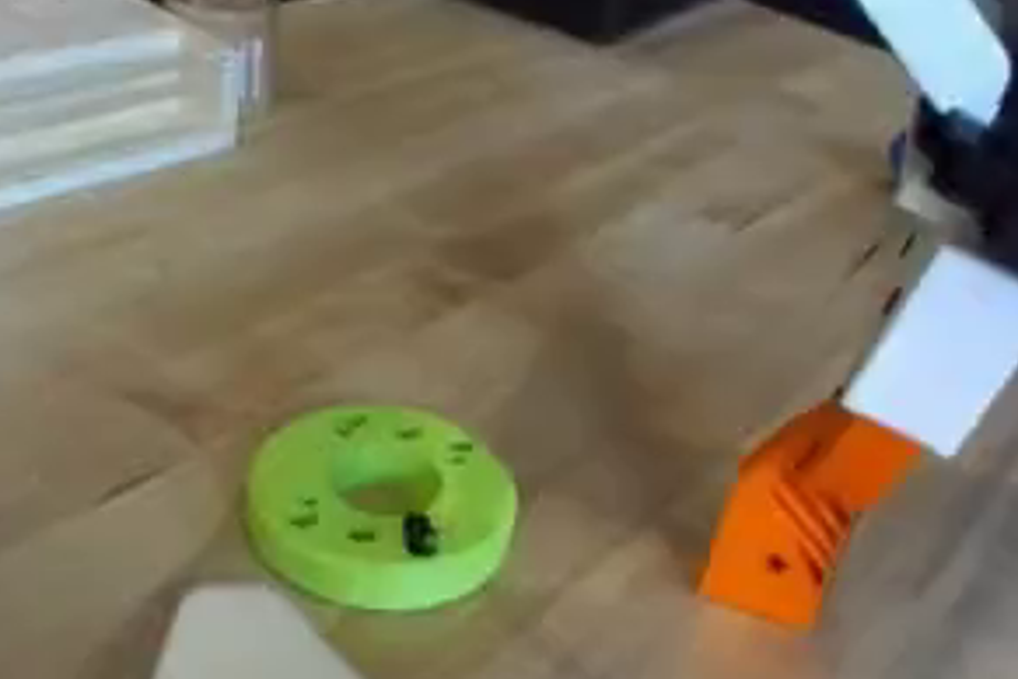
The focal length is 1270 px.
Would you mind estimating how wide the round green toy at (x=386, y=498) is?

Around 3.4 inches, I'd say.

i need the depth for the round green toy at (x=386, y=498)

I'd estimate 17.1 inches.

